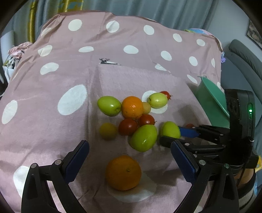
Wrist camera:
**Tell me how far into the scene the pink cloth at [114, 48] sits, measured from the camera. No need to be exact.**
388 mm

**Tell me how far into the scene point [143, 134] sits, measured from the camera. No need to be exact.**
146 mm

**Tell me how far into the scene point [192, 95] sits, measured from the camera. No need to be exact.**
255 mm

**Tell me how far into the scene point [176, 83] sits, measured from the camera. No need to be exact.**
289 mm

